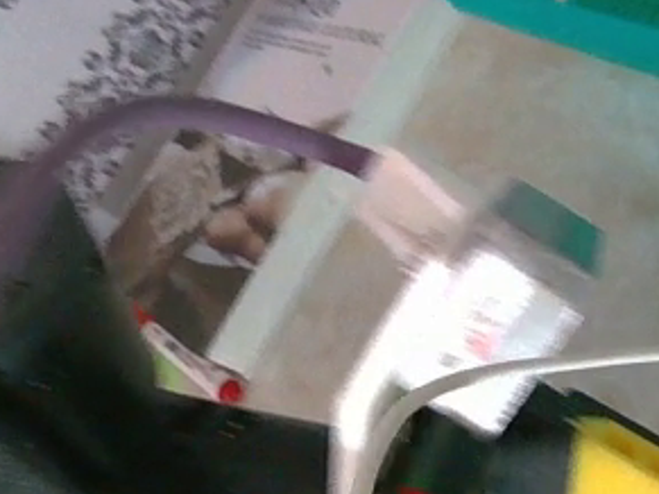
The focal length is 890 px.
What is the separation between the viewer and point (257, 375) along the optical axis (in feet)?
1.75

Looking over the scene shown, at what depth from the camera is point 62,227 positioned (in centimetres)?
17.6

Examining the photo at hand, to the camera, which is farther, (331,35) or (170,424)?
(331,35)

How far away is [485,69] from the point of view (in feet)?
1.70

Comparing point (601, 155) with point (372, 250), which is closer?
point (601, 155)

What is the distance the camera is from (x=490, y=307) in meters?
0.17

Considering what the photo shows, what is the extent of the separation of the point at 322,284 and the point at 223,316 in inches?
2.44

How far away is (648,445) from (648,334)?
157 mm

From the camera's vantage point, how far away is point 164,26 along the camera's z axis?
0.67 metres

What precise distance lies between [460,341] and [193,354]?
369 mm

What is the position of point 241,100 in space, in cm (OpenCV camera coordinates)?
(-5.9, -9.8, 60.0)

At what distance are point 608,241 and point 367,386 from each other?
26.4 cm

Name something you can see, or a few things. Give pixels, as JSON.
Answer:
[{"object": "white cable", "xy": [610, 361]}]

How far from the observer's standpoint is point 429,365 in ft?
0.58

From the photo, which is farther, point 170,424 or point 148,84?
point 148,84

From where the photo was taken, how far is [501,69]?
1.674ft

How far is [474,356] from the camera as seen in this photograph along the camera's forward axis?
0.17 meters

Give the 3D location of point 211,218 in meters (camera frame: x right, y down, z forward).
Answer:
(-0.074, -0.018, 0.562)
